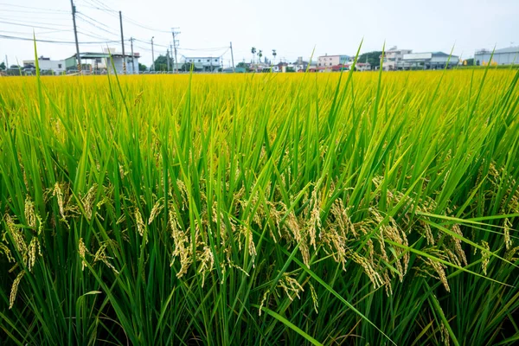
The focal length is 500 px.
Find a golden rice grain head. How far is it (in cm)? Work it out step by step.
Location: (15, 289)
Edges: (9, 309), (22, 271)
Span in pixels = sqrt((22 - 9)^2 + (309 - 271)^2) = 40 px
Real span: about 13.0 cm
Depth = focal length * real span / span in pixels = 500 * 13.0 / 40 = 162.5 cm
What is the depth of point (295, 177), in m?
1.704
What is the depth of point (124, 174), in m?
1.686
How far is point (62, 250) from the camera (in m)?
1.675
